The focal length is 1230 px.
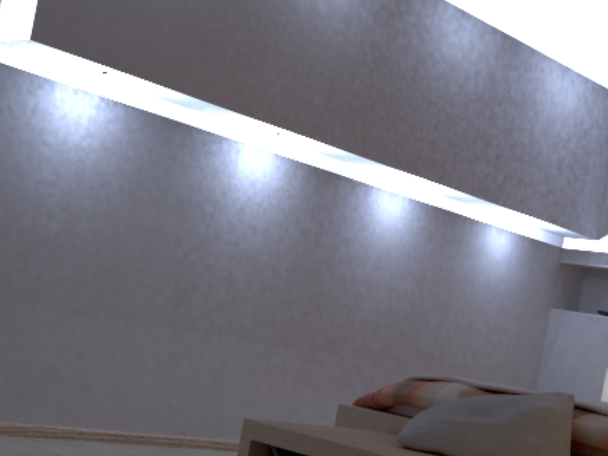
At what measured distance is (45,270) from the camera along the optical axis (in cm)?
456

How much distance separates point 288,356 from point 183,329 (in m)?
0.65

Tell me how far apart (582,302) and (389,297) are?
1.79 meters

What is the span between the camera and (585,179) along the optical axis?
6820 millimetres

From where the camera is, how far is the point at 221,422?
5270 mm

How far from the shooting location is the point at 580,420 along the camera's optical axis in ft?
11.9

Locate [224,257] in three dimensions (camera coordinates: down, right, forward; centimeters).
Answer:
(12, -34, 521)

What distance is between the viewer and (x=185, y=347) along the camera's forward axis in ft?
16.7

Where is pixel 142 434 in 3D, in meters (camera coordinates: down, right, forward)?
(0.84, -0.65, 4.94)

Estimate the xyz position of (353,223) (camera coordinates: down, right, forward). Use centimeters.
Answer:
(-2, 23, 579)

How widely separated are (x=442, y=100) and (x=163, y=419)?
2021 mm

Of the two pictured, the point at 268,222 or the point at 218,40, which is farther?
the point at 268,222

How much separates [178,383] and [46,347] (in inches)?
27.0

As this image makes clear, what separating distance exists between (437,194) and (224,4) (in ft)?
6.14

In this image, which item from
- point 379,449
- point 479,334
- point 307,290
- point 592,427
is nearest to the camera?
point 379,449

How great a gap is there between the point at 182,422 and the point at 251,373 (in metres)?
0.43

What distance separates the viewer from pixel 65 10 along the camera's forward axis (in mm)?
4285

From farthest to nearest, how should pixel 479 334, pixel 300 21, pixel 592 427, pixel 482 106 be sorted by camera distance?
pixel 479 334
pixel 482 106
pixel 300 21
pixel 592 427

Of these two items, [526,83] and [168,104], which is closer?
[168,104]

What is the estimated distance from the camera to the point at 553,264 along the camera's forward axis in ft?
23.2

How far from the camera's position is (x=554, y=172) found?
659 centimetres

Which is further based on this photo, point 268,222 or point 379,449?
point 268,222

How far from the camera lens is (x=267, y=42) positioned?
16.4 ft
